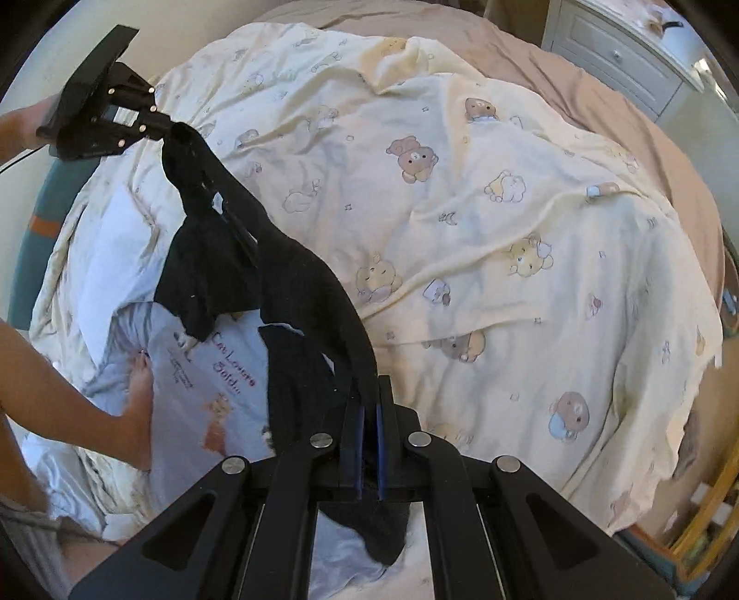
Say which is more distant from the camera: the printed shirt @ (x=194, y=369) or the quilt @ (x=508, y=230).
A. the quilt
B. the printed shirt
B. the printed shirt
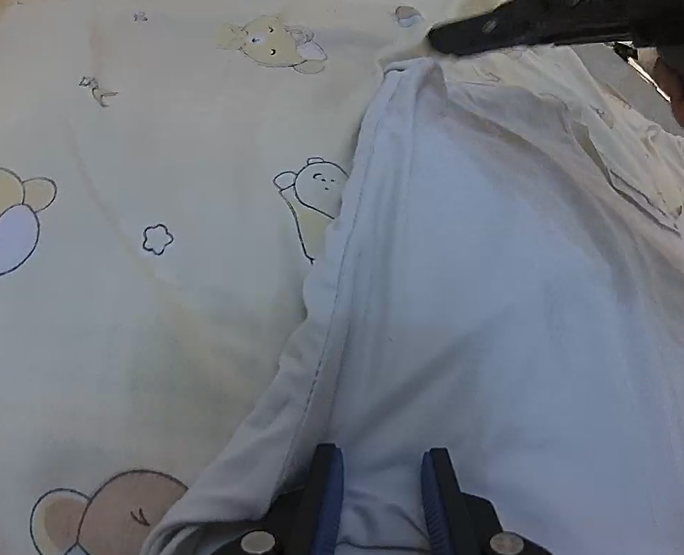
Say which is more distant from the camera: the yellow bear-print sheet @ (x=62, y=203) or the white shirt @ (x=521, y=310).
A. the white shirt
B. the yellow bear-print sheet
A. the white shirt
